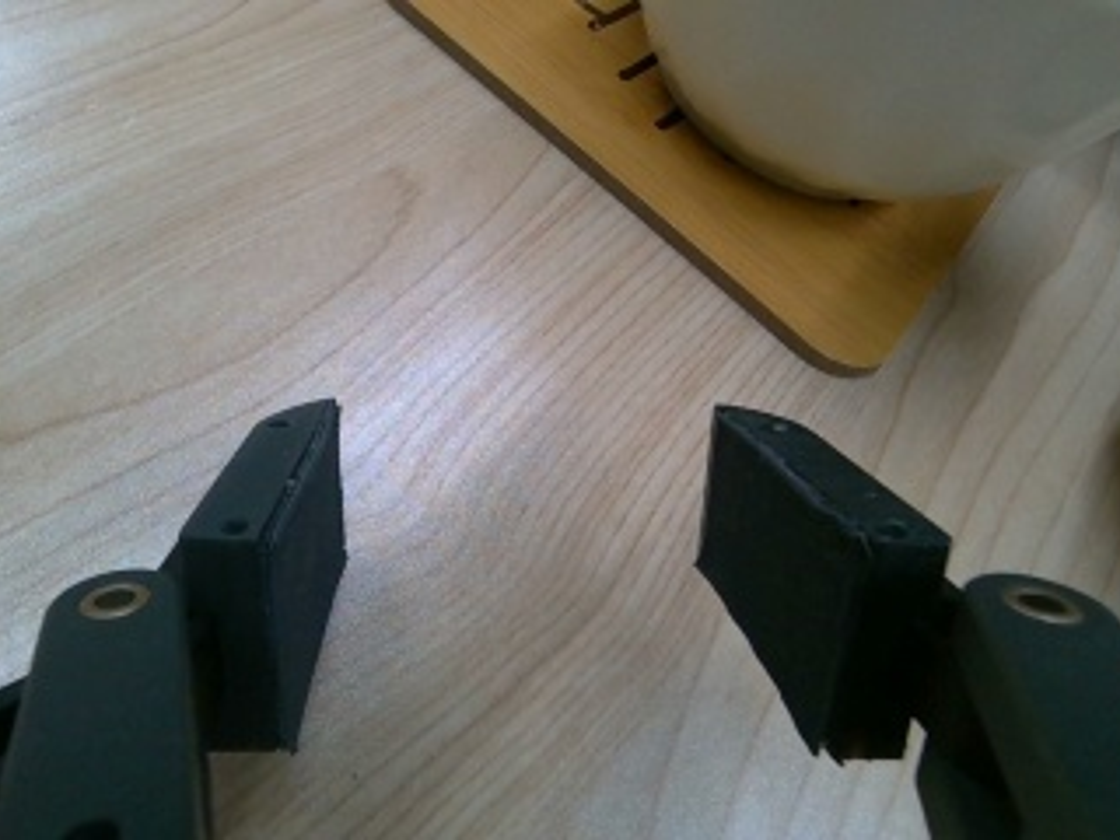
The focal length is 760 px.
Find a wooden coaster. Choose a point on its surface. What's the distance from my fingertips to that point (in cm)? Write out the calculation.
Where the fingertips would meet: pixel (523, 471), depth ≈ 11.4 cm
Wooden coaster: pixel (831, 267), depth ≈ 16.2 cm
Forward = object depth − fingertip depth = 16.2 − 11.4 = 4.8 cm
Right of the fingertips ≈ 7.0 cm
Down from the fingertips ≈ -4.0 cm
Distance = √(forward² + right² + down²) = √(4.8² + 7.0² + (-4.0)²) = 9.4 cm
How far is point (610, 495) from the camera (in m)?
0.12
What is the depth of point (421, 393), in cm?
12.4
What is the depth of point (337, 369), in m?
0.12
